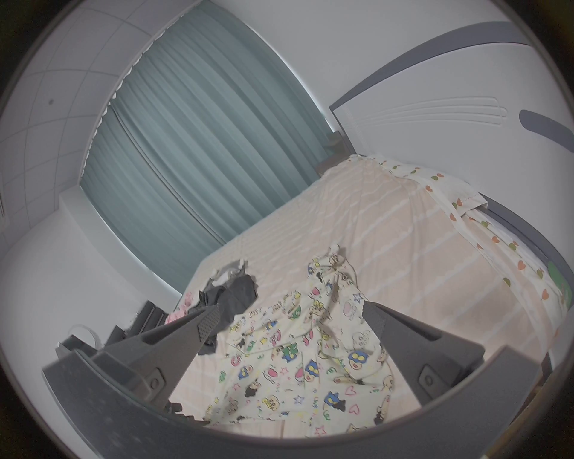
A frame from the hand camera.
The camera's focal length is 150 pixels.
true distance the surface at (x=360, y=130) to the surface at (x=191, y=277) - 2.8 meters
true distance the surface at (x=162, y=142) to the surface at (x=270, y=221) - 1.5 meters
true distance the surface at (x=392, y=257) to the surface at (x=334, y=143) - 1.2 meters
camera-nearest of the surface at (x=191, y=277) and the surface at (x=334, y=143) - The surface at (x=334, y=143)
